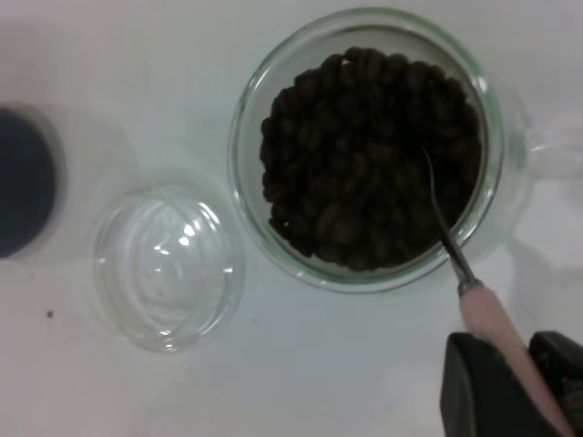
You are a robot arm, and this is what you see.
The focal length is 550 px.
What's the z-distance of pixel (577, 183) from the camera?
Approximately 21.8 centimetres.
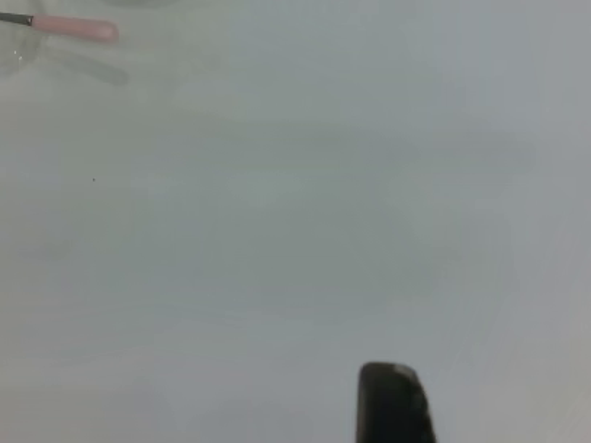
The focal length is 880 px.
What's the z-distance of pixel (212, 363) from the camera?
Approximately 47.0 centimetres.
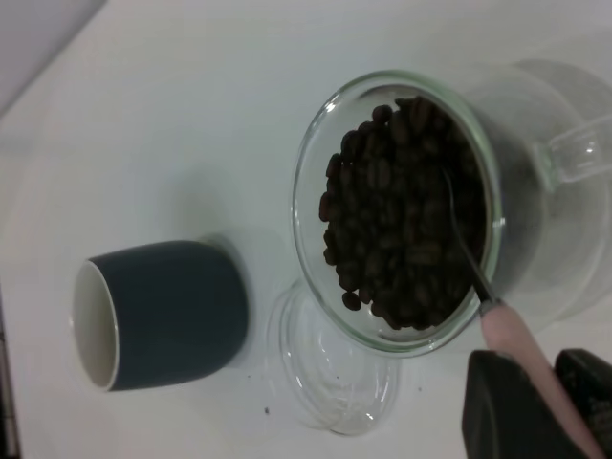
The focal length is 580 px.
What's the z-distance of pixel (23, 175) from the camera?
Approximately 75.1 centimetres.
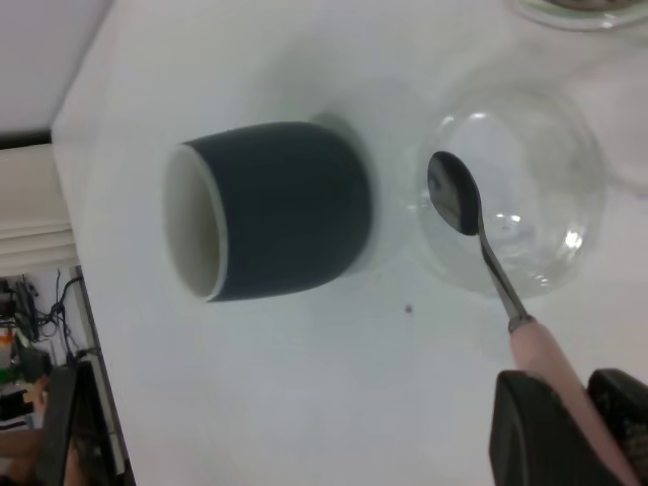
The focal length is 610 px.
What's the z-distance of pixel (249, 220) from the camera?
Approximately 28.1 centimetres.
